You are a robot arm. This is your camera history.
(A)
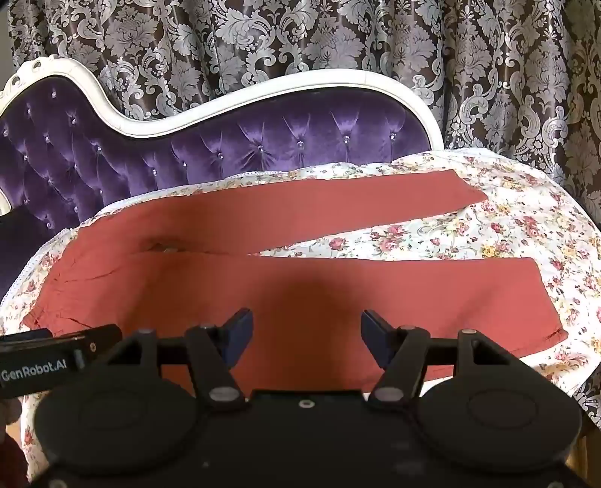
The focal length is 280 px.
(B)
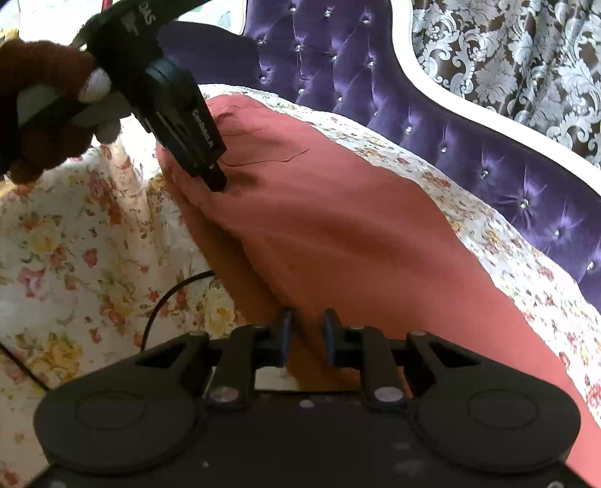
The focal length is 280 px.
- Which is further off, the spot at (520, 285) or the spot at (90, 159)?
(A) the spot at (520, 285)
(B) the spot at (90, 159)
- A
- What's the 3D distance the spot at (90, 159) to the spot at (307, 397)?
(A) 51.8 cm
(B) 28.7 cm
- B
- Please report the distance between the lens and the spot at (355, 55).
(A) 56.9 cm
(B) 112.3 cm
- A
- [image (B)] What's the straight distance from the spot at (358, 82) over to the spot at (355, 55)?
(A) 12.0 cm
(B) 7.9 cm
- B
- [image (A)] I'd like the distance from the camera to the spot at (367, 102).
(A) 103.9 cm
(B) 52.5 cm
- B
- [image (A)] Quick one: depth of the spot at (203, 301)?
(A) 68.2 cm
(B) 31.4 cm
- B
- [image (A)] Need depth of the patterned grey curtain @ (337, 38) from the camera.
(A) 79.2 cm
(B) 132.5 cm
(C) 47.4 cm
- C
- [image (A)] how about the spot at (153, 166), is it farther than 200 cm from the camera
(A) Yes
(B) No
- B
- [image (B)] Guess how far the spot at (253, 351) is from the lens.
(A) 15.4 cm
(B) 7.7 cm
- B
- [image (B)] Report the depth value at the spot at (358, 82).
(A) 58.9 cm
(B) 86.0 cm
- A
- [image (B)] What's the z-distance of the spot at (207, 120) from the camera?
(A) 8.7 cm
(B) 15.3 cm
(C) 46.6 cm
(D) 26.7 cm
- B
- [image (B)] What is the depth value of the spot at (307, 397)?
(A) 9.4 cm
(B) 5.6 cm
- B
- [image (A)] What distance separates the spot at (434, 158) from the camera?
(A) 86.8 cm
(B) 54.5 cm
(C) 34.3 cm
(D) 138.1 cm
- B
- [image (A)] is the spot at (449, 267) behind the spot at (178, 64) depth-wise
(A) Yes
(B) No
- B
